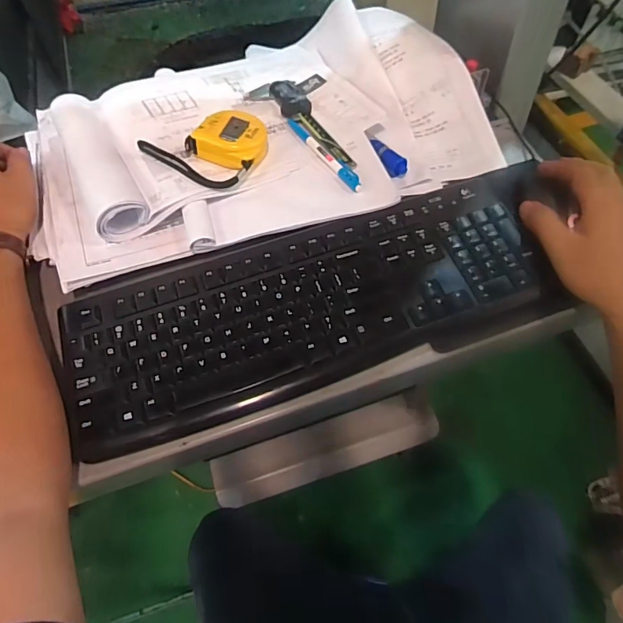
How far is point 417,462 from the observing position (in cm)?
132.9

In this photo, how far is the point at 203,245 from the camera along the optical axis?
42.0cm

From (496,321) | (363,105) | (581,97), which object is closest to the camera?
(496,321)

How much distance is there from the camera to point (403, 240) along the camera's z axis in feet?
1.403

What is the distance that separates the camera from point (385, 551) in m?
1.270

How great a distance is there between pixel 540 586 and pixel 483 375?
694 mm

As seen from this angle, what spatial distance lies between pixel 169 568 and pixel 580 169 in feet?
4.676

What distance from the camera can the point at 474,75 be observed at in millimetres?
531

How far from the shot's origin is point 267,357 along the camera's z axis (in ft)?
1.242

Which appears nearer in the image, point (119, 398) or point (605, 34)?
point (119, 398)

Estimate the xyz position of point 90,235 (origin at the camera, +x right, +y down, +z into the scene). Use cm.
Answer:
(-21.9, -7.5, 43.9)

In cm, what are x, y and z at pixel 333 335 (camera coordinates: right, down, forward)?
(1.9, 2.1, 38.3)

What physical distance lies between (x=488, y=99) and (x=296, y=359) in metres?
0.431

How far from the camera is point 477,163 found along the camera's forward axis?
1.608ft

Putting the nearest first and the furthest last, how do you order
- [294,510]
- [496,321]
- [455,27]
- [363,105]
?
1. [496,321]
2. [363,105]
3. [455,27]
4. [294,510]

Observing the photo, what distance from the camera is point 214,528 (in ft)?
2.878

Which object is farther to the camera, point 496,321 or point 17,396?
point 496,321

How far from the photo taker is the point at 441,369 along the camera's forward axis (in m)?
1.318

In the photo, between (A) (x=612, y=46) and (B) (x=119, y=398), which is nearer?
(B) (x=119, y=398)

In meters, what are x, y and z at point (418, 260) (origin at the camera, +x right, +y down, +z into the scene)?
(0.100, -0.048, 0.417)

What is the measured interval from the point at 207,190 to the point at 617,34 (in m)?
2.339

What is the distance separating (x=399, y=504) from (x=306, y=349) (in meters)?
1.104

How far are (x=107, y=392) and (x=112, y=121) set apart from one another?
30.6cm
